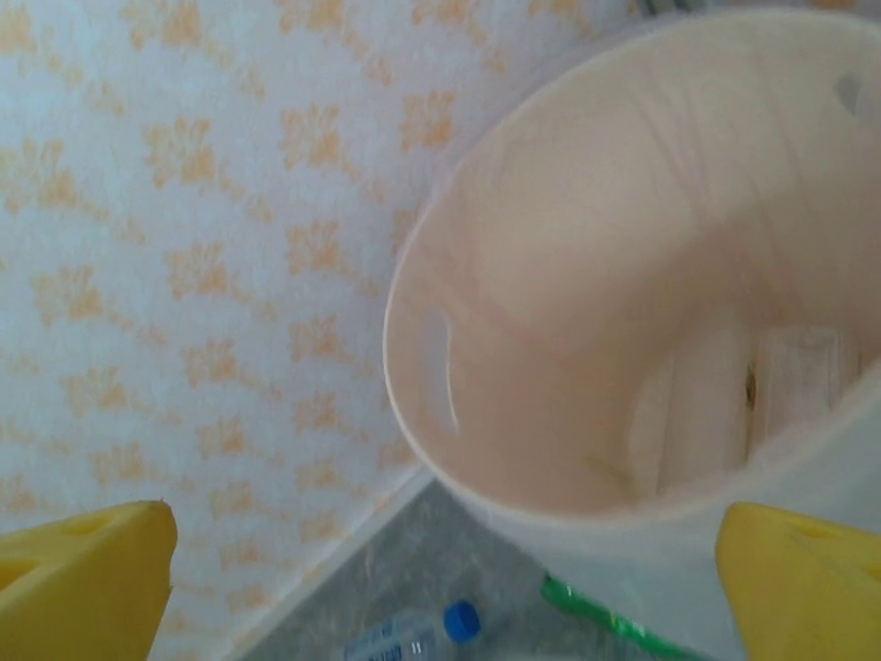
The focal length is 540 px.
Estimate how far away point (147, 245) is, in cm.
41.0
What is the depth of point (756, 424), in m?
0.422
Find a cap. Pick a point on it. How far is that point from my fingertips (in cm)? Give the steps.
Where the fingertips would meet: at (448, 528), depth ~ 9.3 cm
Cap: at (460, 616), depth ~ 48.5 cm
Ahead = object depth - fingertip depth = 48.5 - 9.3 = 39.2 cm
Right of the fingertips ~ 1.3 cm
Down from the fingertips ~ 22.8 cm
Distance = sqrt(ahead**2 + right**2 + down**2) = sqrt(39.2**2 + 1.3**2 + 22.8**2) = 45.4 cm
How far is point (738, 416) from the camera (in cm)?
43.3
